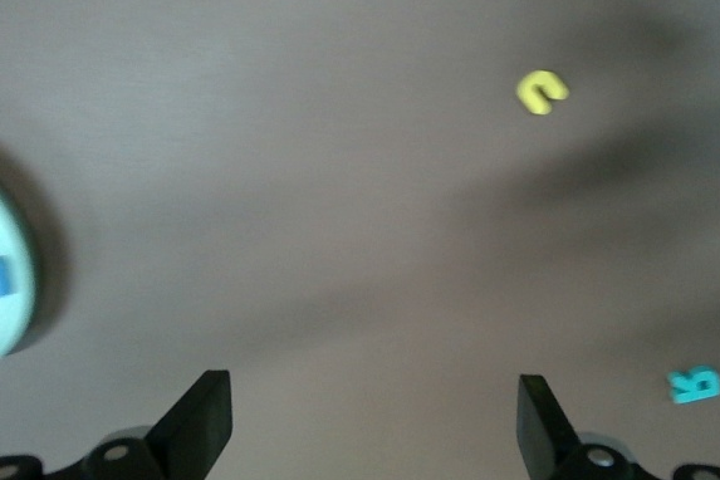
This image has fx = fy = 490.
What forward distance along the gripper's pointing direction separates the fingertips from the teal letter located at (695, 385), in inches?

8.1 in more.

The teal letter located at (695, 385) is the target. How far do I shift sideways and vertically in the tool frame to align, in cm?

Go 23.5 cm to the right and 8.9 cm down.

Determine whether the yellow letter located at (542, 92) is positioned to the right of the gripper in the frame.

yes

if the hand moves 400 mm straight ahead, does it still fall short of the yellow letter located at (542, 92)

no

